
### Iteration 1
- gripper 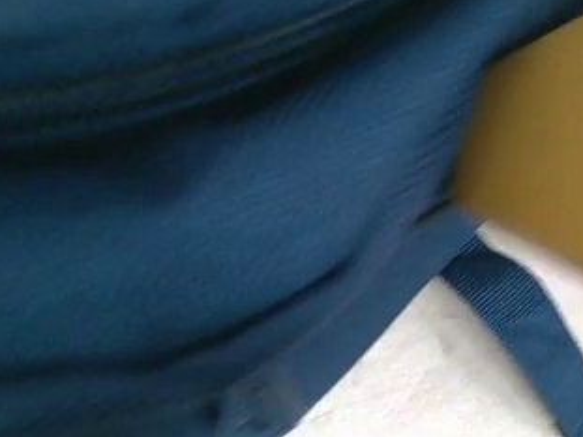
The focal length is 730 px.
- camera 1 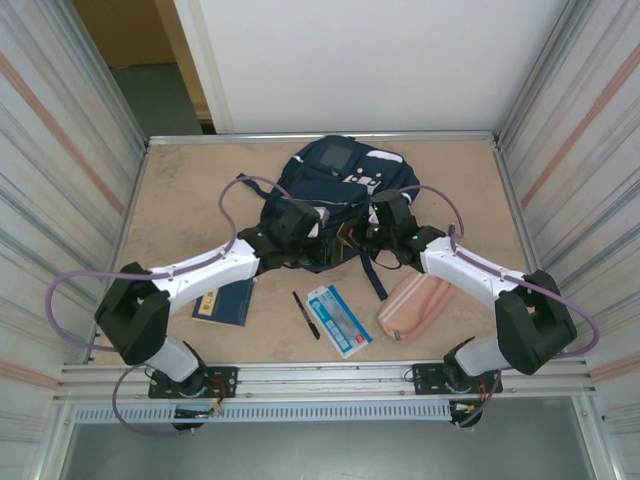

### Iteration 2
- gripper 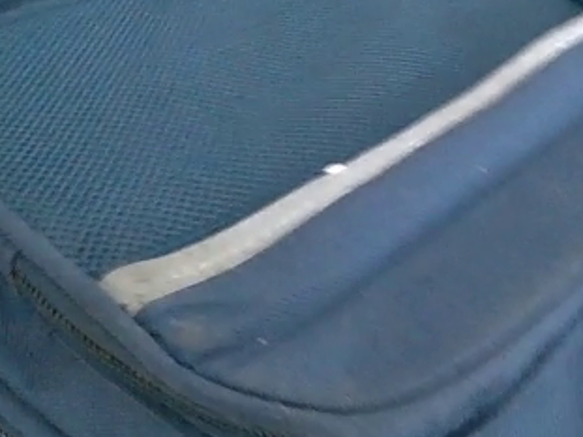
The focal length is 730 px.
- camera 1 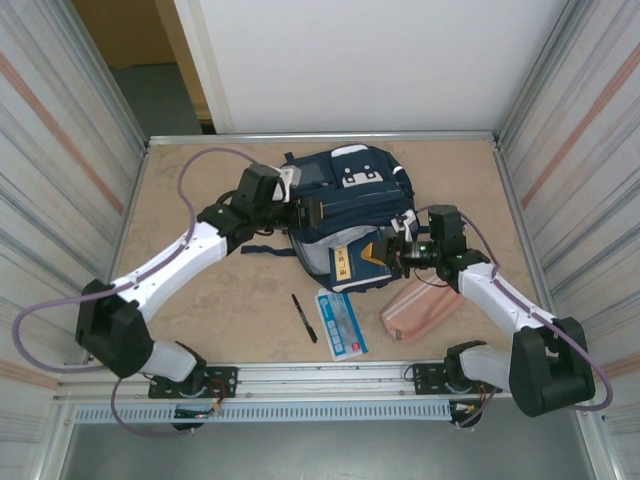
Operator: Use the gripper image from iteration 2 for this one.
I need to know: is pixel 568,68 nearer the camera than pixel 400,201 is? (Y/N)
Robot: N
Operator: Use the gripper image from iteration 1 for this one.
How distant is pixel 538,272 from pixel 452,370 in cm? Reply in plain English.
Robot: I'd say 5.0 centimetres.
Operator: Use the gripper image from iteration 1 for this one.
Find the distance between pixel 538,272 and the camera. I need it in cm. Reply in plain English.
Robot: Maybe 25.6 centimetres.
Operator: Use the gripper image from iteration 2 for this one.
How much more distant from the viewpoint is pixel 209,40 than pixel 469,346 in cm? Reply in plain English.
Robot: 6.7 centimetres more distance.
